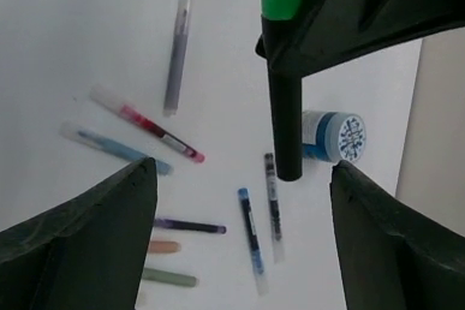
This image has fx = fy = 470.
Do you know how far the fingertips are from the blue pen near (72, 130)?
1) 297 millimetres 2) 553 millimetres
1)

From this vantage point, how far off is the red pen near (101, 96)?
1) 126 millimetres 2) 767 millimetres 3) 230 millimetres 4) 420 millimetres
4)

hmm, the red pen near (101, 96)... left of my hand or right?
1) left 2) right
1)

